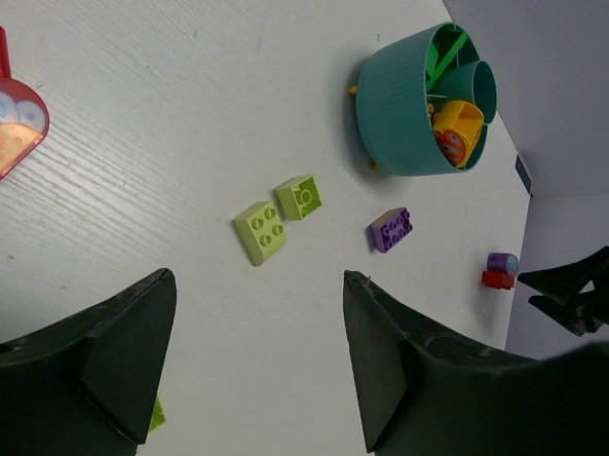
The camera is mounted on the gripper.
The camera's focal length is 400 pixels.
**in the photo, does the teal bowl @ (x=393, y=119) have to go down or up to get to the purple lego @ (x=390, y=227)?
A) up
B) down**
B)

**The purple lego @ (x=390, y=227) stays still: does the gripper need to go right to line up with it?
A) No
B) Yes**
B)

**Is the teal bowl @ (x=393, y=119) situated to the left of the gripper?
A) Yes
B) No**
B)

